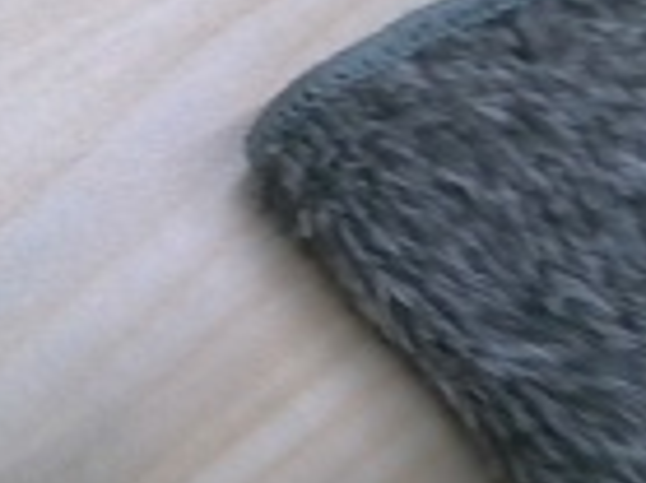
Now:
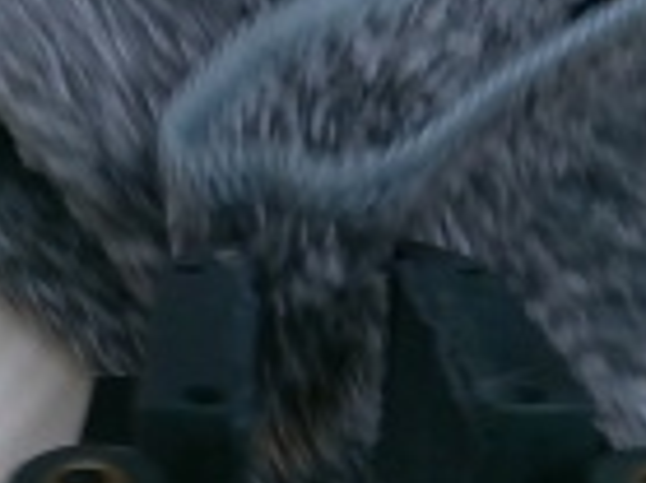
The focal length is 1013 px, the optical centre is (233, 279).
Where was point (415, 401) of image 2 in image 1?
on the gripper
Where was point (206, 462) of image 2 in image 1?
on the gripper
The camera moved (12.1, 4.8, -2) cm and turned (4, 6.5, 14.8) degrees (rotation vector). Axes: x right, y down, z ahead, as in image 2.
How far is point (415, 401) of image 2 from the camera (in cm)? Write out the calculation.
Same point in image 1: it moves with the camera, so can't triangulate
Depth by eye ~ 9.1 cm
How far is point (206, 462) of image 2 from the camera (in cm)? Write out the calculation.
Same point in image 1: it moves with the camera, so can't triangulate
Depth by eye ~ 7.5 cm
